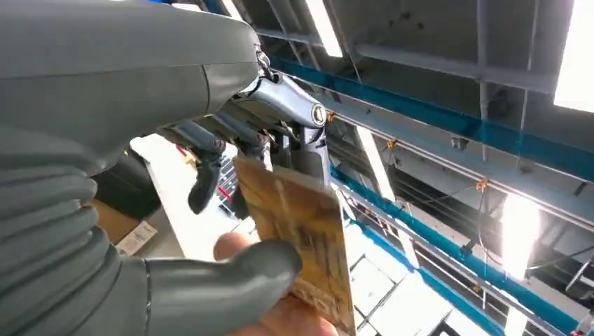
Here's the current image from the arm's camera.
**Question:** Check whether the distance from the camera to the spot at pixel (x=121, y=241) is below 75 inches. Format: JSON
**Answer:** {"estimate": true}

